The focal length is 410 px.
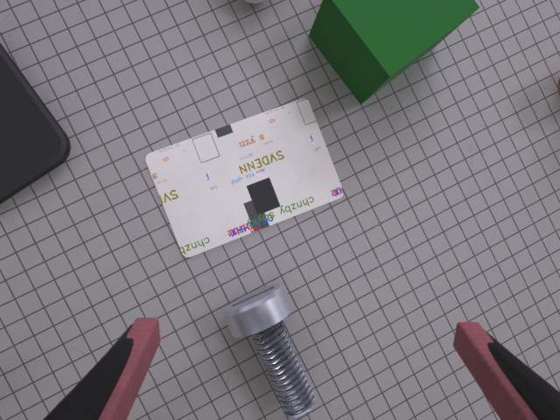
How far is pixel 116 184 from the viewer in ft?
0.64

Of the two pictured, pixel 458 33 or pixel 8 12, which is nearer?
pixel 8 12

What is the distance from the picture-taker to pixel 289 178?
203 millimetres

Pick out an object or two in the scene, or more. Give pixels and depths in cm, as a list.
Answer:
- block (382, 37): 17.1 cm
- bolt (273, 344): 17.8 cm
- card (244, 177): 20.1 cm

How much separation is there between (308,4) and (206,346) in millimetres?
179

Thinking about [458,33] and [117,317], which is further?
[458,33]

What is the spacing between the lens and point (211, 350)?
19.7 cm

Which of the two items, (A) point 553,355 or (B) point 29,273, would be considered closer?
(B) point 29,273

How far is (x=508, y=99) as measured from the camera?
21.9cm

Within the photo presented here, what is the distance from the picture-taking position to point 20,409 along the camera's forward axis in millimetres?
186

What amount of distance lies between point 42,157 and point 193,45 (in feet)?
0.29

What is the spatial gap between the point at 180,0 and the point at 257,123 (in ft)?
0.24

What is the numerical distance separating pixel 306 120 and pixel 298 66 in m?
0.03

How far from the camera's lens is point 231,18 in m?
0.20

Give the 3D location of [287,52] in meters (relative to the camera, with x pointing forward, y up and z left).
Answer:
(0.207, 0.080, -0.004)

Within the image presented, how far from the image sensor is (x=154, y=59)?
0.20m

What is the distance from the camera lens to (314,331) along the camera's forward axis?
203mm

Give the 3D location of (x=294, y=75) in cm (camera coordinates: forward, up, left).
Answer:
(20.7, 6.8, -0.7)
